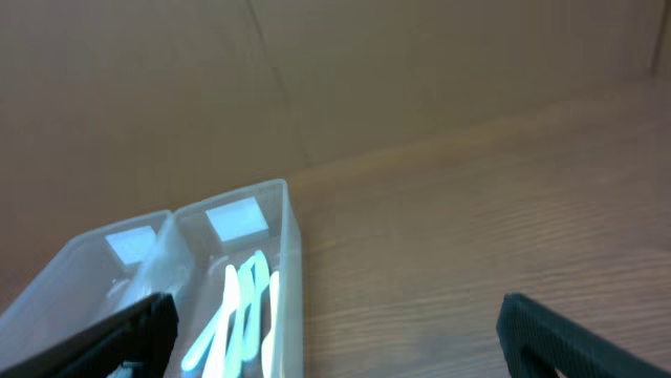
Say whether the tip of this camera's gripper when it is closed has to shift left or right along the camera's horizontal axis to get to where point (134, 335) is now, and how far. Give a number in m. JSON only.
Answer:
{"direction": "left", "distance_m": 0.045}

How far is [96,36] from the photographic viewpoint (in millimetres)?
573

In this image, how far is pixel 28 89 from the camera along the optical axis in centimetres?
61.9

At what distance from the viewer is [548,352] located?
7.4 cm

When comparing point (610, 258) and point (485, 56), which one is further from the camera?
point (485, 56)

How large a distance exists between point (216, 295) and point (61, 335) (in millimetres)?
231

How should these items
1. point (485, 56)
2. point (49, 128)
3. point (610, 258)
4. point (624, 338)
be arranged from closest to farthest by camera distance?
point (624, 338) → point (610, 258) → point (485, 56) → point (49, 128)

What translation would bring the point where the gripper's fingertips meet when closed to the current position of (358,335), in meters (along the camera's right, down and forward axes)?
(0.028, 0.127, 0.277)

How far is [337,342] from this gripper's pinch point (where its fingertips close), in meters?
0.309

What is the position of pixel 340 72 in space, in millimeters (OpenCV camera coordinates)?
(14, -208, 617)

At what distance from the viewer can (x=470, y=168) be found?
0.551 metres

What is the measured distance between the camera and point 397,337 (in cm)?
35.6

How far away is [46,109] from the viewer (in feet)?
2.106

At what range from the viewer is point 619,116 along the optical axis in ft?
1.786

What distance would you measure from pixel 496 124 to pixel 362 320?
1.511 feet

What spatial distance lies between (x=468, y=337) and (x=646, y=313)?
155 mm

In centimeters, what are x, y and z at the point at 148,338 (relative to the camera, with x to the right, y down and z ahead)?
(-4.5, 3.7, 8.2)

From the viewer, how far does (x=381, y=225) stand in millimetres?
507

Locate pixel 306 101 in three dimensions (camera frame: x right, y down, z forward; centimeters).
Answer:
(-4.9, -16.4, 64.6)

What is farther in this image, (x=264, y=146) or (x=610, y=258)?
(x=264, y=146)

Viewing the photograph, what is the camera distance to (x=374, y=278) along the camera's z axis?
429mm

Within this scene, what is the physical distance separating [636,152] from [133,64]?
805 mm

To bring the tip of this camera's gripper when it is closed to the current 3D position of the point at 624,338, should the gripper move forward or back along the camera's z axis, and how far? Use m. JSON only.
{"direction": "forward", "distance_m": 0.197}

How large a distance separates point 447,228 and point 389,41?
33.8cm

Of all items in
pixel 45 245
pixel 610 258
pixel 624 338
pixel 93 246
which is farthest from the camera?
pixel 45 245

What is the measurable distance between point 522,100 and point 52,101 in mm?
891

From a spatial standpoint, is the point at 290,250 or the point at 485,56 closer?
the point at 290,250
